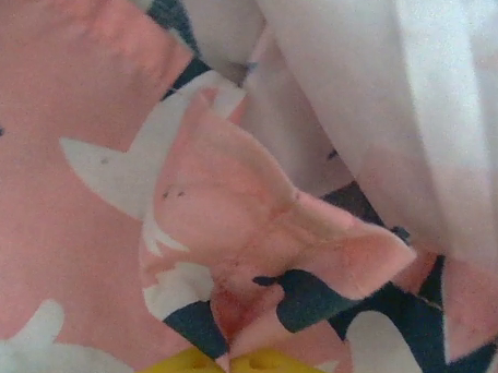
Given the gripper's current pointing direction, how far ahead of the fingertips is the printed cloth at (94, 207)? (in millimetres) 29 mm
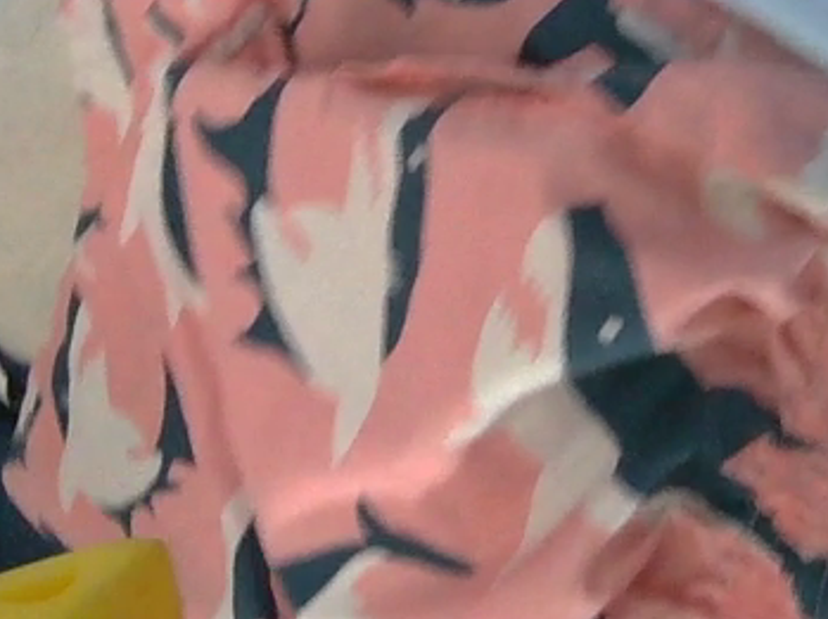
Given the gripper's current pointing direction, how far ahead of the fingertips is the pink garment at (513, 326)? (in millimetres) 106 mm
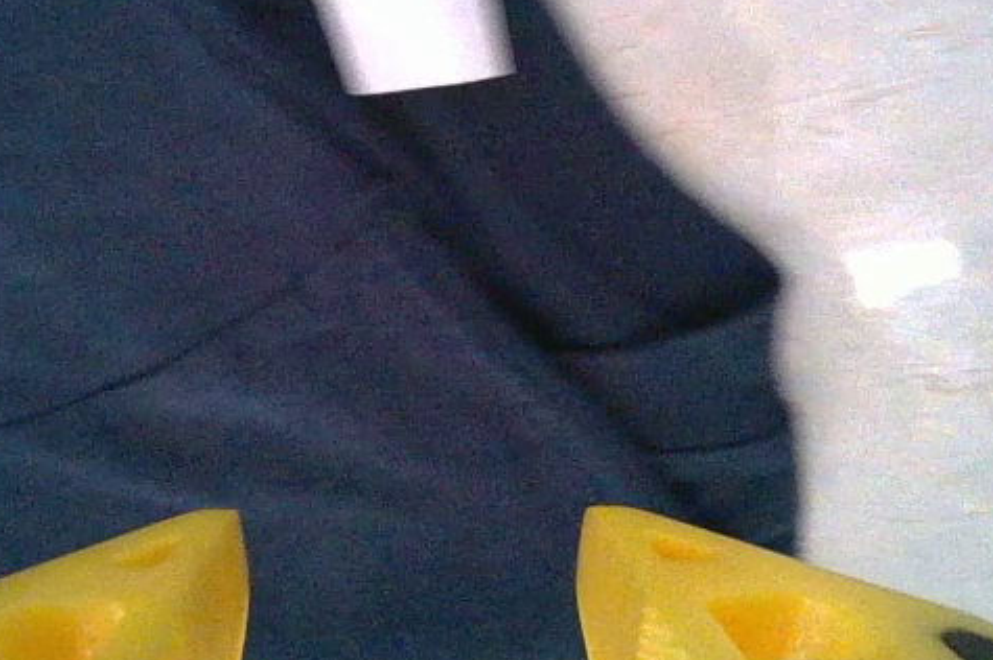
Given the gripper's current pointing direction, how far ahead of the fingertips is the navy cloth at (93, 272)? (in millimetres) 79 mm
